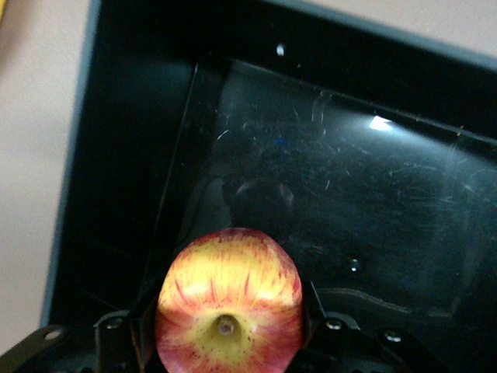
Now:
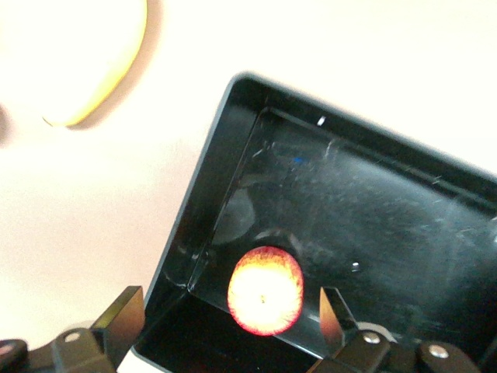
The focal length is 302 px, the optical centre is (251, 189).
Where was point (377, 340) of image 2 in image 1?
on the gripper
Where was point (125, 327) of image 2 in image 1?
on the gripper
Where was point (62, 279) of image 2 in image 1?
out of view
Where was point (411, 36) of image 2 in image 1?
out of view
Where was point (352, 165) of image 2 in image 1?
[338, 122]
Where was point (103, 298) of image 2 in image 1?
hidden
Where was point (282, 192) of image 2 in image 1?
[243, 172]
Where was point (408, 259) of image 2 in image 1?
[426, 247]
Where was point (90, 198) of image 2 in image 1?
out of view
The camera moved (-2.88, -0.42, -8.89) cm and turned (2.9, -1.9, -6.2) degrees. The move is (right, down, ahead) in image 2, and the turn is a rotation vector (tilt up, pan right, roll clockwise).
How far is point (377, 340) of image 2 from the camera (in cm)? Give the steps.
Same point in image 1: it moves with the camera, so can't triangulate
Depth ~ 10.3 cm
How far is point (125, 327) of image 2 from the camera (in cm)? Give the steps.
Same point in image 1: it moves with the camera, so can't triangulate
Depth ~ 12.9 cm
